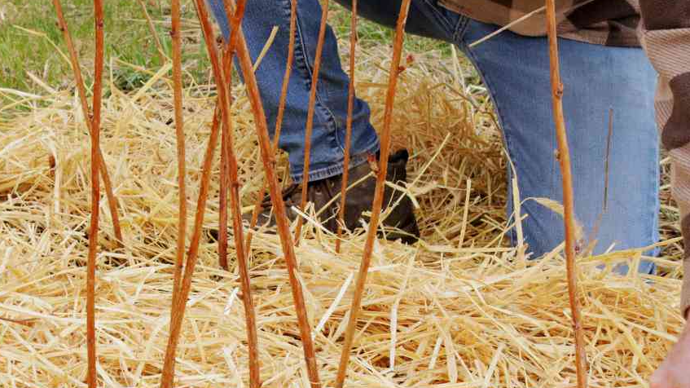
For this image, determine the depth of the denim pant leg near <587, 136>. Reply in plain English.
Answer:
Maybe 1.76 metres.
For this image, determine the depth of the brown leather boot near <353, 201>. Reply in plain English.
Answer:
Maybe 1.78 metres.
For this image, determine the depth of point <59, 336>. Reply in plain English.
Answer:
Maybe 1.43 metres.
For this image, determine the depth of point <496, 62>. Reply in plain English.
Answer:
Maybe 1.79 metres.
For this image, determine the depth of point <501, 385>. Reply in plain English.
Answer:
Maybe 1.39 metres.
For this image, determine the depth of point <623, 0>. Reply in plain English.
Answer:
Maybe 1.72 metres.
